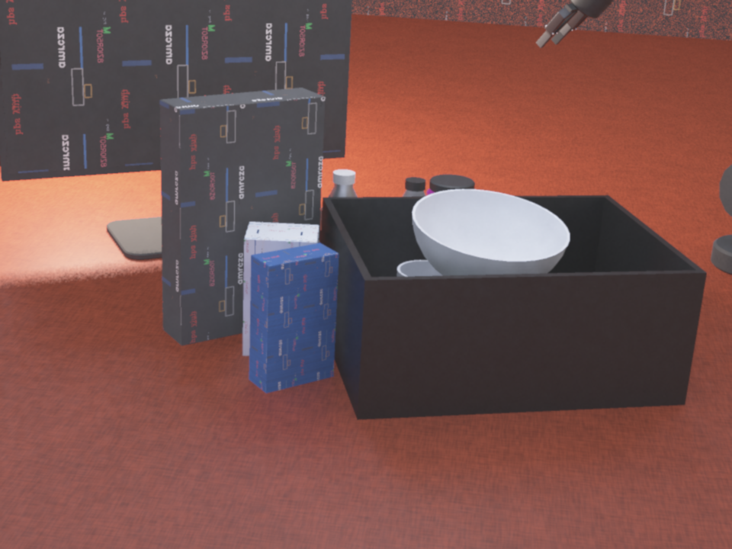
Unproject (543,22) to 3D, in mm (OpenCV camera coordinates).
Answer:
(630, -895, 4129)

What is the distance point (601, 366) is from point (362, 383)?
0.930 ft

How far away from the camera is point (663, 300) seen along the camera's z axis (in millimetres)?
1336

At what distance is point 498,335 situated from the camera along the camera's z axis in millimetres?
1311

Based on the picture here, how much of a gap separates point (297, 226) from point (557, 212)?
0.373 m

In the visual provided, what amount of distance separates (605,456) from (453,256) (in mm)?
288

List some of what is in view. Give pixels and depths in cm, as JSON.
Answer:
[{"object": "bowl", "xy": [487, 233], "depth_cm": 152.3}, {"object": "box", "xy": [227, 191], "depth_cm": 144.0}]

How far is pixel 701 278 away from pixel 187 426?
23.85 inches

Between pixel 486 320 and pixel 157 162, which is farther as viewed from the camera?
pixel 157 162

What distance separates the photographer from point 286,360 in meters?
1.366

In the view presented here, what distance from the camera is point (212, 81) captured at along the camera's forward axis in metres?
1.788

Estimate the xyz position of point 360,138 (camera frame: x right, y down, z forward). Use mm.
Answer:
(-12, -295, 2517)

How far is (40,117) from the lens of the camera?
5.576 feet

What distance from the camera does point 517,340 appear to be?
1319 mm

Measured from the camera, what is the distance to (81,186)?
2.090 meters

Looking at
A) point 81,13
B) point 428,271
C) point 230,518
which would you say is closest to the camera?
point 230,518

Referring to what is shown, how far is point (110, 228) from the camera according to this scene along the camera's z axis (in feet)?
6.088

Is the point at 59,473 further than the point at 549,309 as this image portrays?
No
